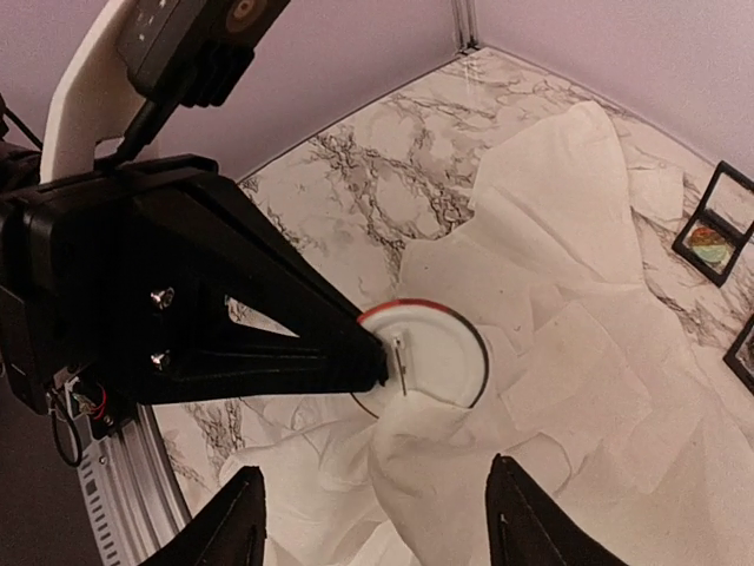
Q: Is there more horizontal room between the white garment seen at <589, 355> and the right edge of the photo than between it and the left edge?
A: no
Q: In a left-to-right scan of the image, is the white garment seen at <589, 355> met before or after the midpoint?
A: after
